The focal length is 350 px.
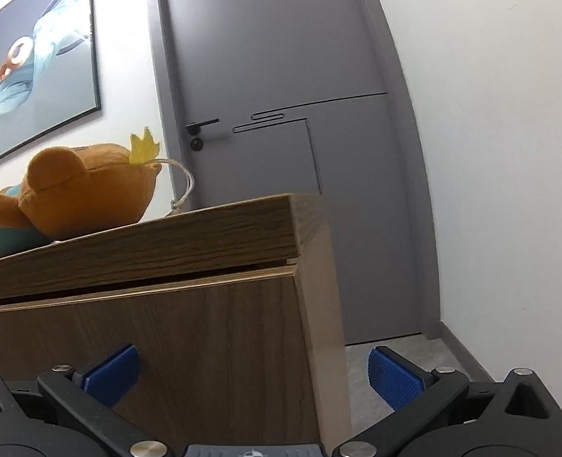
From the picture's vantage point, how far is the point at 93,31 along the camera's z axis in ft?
4.076

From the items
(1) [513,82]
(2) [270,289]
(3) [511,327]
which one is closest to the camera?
(2) [270,289]

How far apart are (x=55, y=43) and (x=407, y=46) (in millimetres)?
1494

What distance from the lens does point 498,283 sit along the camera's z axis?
73.0 centimetres

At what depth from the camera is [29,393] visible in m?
0.067

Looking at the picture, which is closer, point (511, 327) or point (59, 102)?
point (511, 327)

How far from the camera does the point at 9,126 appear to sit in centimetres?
131.3

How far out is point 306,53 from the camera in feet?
4.107

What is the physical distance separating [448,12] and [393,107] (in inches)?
22.22

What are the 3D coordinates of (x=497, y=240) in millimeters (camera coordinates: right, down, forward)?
(506, 16, 717)

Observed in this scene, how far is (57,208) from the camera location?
214 millimetres

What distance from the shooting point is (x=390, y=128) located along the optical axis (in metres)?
1.256

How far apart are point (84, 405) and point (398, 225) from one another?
1.319 m

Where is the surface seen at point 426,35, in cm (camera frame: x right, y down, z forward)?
(41.5, -55.3, 84.0)

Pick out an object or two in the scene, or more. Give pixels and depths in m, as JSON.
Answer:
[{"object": "smooth grey door", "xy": [280, 87], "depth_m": 1.274}]

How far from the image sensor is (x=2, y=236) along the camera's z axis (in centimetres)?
23.9

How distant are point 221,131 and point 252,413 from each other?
1271 millimetres

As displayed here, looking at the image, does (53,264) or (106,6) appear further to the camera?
(106,6)
